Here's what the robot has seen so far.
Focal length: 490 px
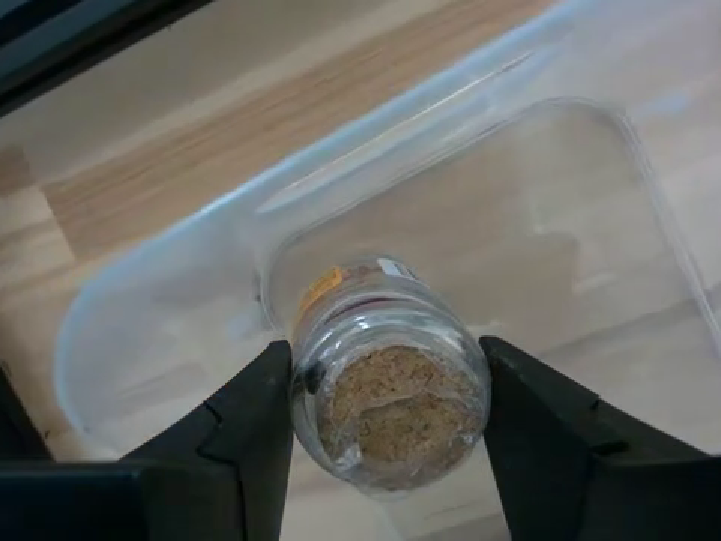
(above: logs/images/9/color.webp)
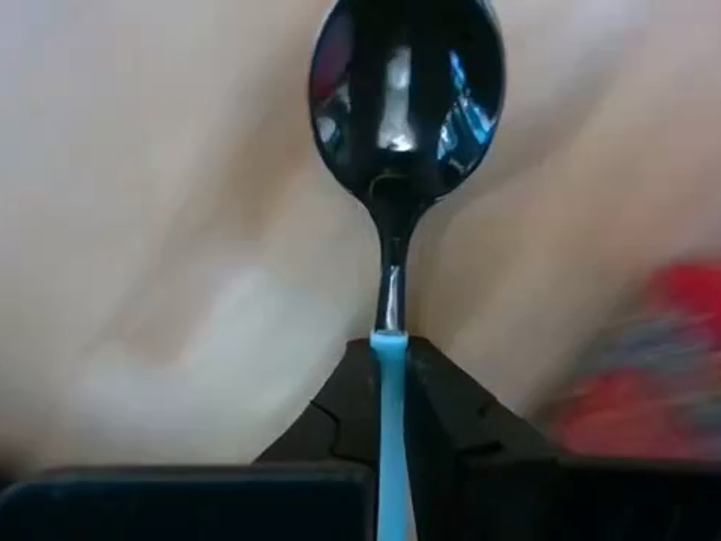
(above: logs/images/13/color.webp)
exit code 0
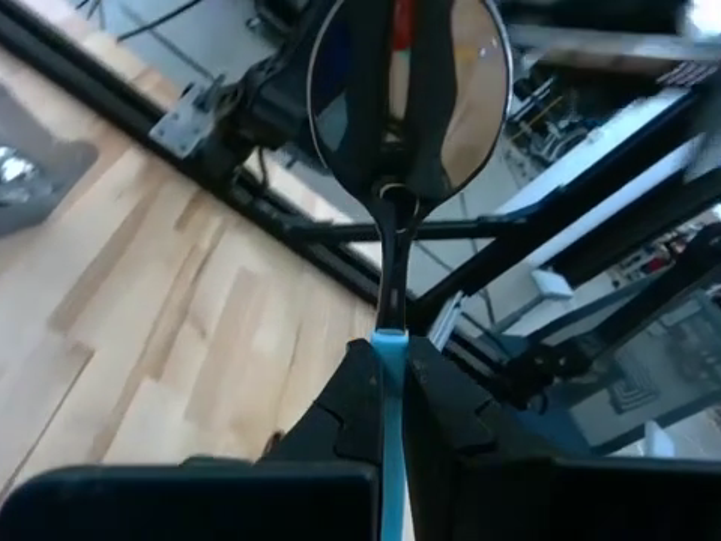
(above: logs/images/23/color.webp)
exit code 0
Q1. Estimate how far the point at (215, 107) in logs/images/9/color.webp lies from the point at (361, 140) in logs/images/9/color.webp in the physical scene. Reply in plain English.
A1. About 4.5 cm, straight-line.

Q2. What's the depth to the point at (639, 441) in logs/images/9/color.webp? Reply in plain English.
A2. Somewhere near 6.5 cm.

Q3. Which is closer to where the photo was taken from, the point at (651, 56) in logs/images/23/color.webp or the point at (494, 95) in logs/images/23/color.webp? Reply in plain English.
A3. Going with the point at (494, 95) in logs/images/23/color.webp.

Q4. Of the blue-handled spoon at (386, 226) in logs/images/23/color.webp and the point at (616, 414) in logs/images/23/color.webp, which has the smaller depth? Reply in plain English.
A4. The blue-handled spoon at (386, 226) in logs/images/23/color.webp, I think.

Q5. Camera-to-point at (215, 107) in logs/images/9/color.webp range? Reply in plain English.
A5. Maybe 14.4 cm.

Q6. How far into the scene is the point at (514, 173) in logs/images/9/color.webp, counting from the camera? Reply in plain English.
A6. It's 14.3 cm away.

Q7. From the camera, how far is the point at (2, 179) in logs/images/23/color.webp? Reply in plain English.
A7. 39.6 cm.

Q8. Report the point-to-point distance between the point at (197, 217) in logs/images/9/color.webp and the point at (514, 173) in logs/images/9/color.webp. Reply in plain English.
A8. Roughly 9.7 cm in a straight line.

